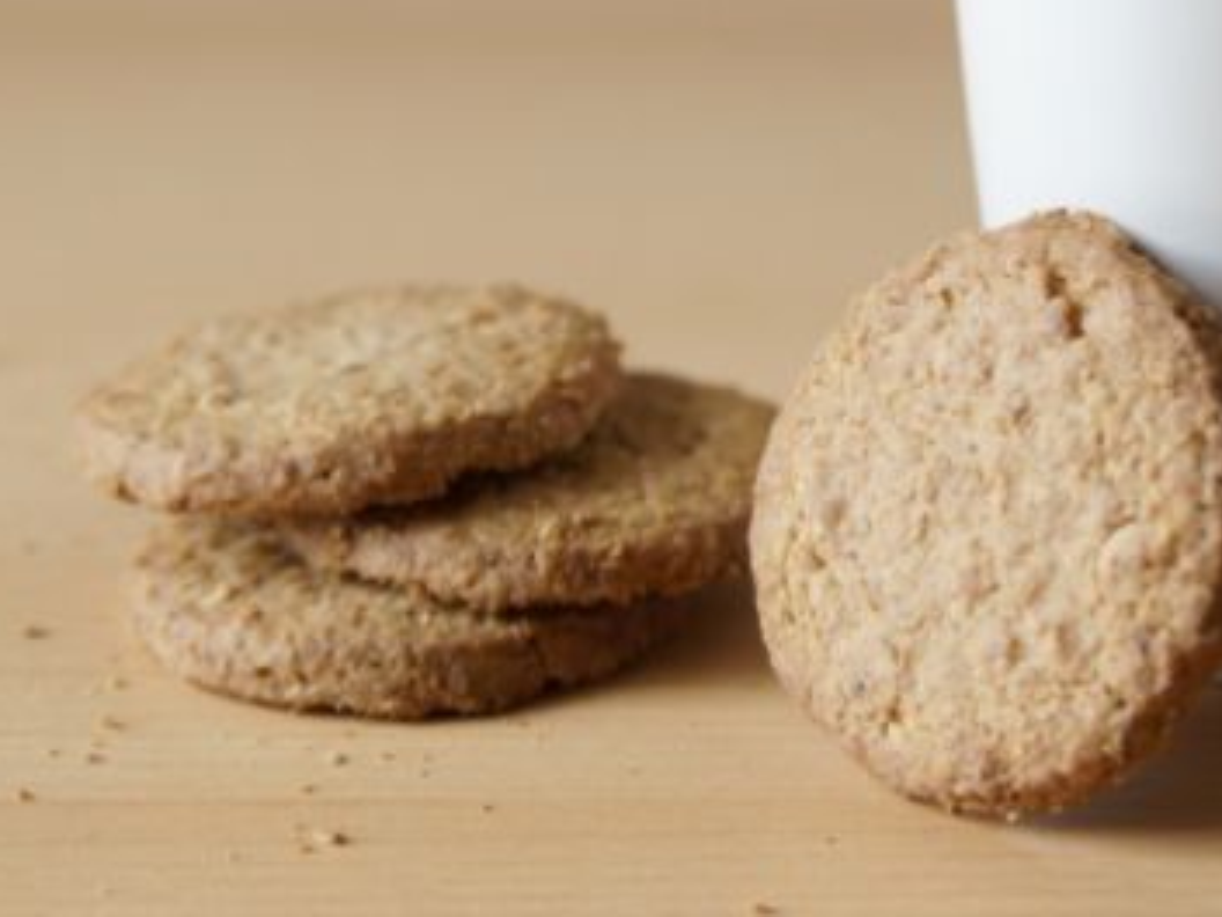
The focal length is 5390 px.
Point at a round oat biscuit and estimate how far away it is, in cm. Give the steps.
Position in the image: (1008, 519)
Edge pixels: (932, 797), (1091, 220)
Size in pixels = √((1091 - 932)² + (797 - 220)²) = 599 px
Physical size ≈ 6.1 cm
Depth = focal length · physical size / size in pixels = 5390 · 6.1 / 599 = 54.9 cm
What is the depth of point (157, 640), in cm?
59.3
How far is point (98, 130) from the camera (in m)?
0.788
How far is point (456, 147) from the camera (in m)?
0.779
